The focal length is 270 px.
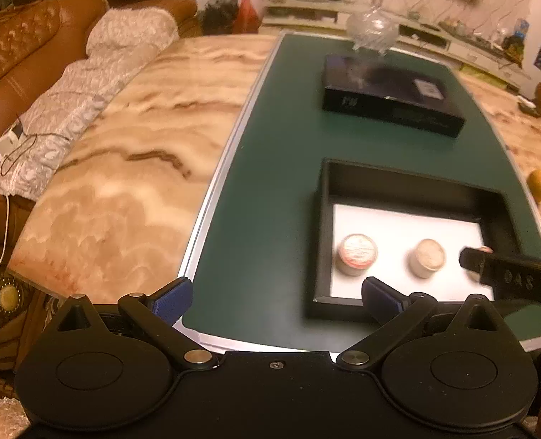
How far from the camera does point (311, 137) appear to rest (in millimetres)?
397

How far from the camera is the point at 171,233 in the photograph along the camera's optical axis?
0.319 meters

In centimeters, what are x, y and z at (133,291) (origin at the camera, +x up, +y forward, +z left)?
(-8.5, 27.6, 16.0)

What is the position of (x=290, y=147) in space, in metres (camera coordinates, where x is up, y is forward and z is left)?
(0.106, 0.384, -0.030)

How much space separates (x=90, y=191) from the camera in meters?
0.361

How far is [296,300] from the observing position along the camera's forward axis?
262 millimetres

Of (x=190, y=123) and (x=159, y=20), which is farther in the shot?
(x=159, y=20)

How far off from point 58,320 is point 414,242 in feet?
1.110

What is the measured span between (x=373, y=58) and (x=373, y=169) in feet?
1.699

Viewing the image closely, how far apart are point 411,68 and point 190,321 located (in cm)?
77.9

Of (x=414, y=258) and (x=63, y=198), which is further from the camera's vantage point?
(x=63, y=198)

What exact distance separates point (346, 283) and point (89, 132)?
0.561 metres

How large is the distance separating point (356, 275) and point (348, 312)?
0.059 meters

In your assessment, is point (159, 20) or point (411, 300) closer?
point (411, 300)

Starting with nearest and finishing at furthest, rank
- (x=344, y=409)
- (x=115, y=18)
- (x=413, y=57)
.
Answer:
(x=344, y=409) → (x=413, y=57) → (x=115, y=18)

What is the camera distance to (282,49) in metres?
0.603

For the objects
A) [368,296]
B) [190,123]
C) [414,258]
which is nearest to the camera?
[368,296]

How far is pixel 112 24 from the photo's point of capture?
96.1 cm

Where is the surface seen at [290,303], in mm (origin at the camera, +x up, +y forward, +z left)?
(-85, 260, -20)

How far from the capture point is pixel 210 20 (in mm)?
1657

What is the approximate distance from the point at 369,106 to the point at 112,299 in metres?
0.484

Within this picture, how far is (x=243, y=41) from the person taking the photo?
26.97 inches

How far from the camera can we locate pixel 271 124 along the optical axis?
0.416 meters
